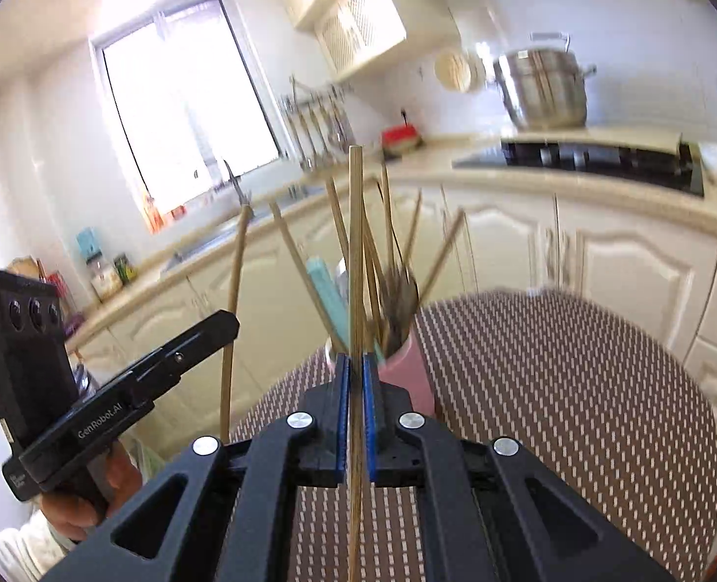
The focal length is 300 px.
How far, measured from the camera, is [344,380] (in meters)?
0.102

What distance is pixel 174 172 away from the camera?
1359mm

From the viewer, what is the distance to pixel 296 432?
73 mm

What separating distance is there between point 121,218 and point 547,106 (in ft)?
6.227

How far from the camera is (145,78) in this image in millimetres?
1087

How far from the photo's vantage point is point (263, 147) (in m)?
1.576

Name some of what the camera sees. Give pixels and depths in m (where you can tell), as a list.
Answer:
- steel pot (540, 89): 0.548 m
- pink cup (405, 371)
- black stove (599, 163): 0.532 m
- brown woven mat (575, 401): 0.231 m
- teal-handled utensil (327, 290)

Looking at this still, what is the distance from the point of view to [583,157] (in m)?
0.555

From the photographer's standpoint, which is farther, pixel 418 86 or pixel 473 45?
pixel 418 86

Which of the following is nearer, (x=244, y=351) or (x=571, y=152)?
(x=571, y=152)

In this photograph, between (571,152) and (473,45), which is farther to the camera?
(473,45)

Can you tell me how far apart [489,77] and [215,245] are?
1.318m

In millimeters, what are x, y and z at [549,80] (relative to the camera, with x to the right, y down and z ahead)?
(497, -544, 521)

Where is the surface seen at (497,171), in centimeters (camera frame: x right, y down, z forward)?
(36.4, -31.3, 69.0)

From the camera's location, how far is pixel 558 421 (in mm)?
223

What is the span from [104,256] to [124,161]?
53.5 centimetres

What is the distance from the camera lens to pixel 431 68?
1185 mm

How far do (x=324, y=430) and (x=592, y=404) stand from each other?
287mm
